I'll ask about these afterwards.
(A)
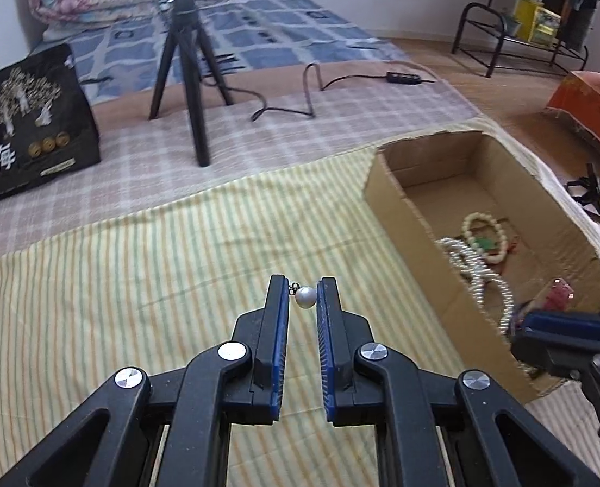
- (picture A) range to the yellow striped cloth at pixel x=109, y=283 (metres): 0.255
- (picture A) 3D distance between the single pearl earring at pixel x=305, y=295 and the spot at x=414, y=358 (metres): 0.162
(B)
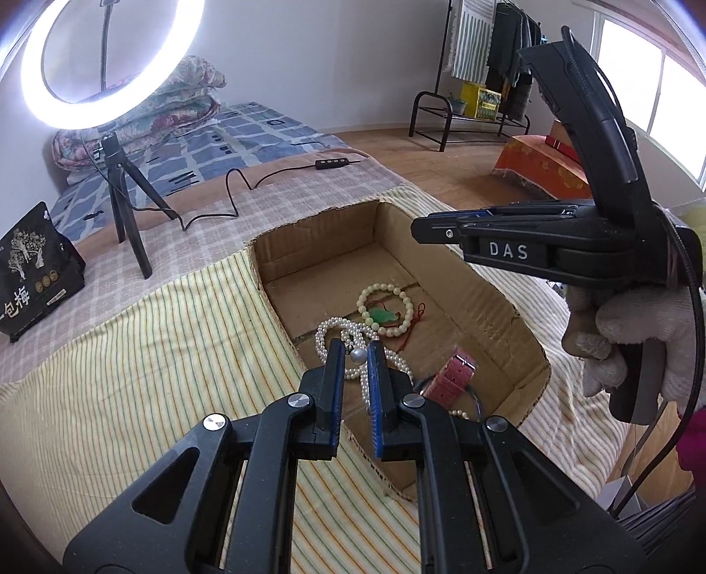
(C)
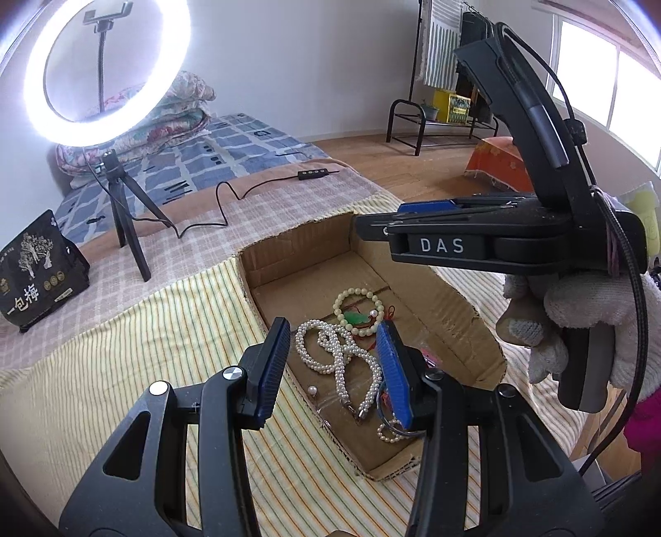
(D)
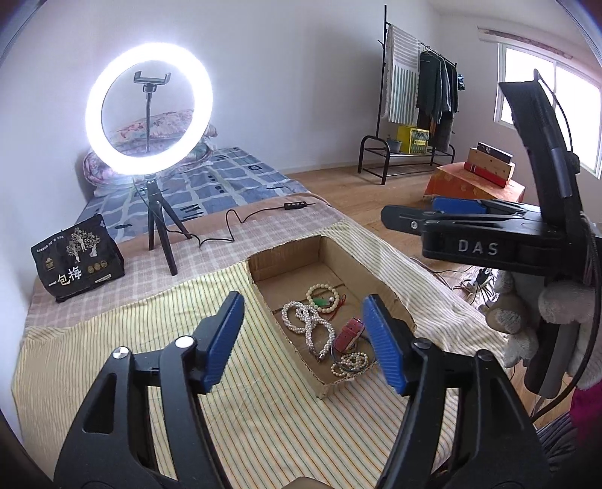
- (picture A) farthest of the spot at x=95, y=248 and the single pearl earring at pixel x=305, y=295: spot at x=95, y=248
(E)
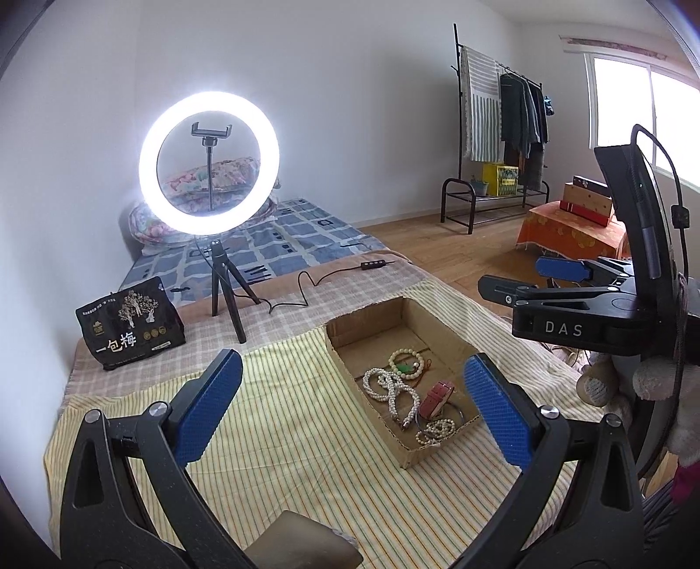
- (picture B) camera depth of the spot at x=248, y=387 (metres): 0.209
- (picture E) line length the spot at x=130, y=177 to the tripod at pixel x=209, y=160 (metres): 1.142
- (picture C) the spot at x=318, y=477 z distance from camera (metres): 0.158
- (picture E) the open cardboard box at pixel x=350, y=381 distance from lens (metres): 0.347
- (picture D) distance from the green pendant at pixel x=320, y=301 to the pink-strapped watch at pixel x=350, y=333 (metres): 0.116
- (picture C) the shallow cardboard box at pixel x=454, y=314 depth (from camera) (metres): 0.241
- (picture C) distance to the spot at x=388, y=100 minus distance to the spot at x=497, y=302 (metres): 1.516
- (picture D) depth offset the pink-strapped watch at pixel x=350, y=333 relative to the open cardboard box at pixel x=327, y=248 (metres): -0.180
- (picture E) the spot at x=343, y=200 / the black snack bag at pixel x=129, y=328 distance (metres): 1.667
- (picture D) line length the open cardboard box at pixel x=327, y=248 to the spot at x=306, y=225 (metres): 0.171
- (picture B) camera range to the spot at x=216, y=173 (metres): 0.527
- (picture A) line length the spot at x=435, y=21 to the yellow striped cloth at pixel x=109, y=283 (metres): 2.232
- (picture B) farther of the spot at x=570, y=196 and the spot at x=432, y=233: spot at x=570, y=196
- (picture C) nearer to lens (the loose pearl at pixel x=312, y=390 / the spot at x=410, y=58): loose pearl at pixel x=312, y=390
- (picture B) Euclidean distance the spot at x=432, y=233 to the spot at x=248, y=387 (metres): 0.192
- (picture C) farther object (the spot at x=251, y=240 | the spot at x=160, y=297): spot at x=251, y=240
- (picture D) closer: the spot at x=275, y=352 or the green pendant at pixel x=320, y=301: spot at x=275, y=352
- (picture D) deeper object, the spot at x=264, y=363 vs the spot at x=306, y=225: spot at x=306, y=225
